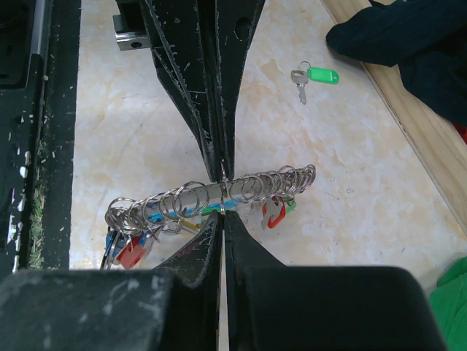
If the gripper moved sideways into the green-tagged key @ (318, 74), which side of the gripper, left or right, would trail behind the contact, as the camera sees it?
Left
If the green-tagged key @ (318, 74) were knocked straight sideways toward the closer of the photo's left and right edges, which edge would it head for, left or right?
Right
